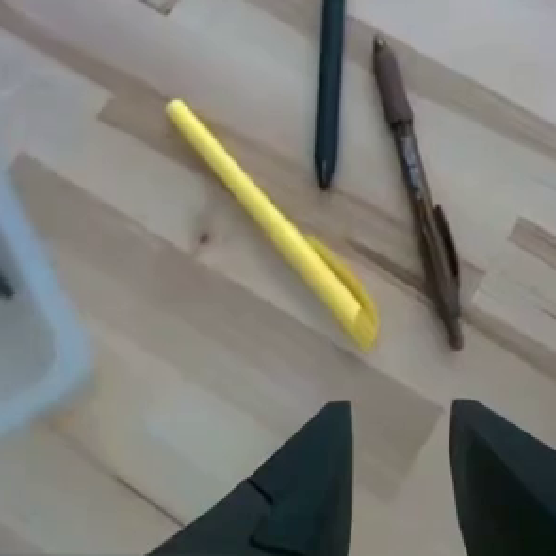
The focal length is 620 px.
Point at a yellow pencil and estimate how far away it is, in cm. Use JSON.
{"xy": [317, 264], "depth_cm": 26.1}
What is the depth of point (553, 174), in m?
0.267
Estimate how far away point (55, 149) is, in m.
0.278
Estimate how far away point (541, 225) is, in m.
0.265
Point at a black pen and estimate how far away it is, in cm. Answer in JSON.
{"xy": [323, 85], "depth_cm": 27.1}
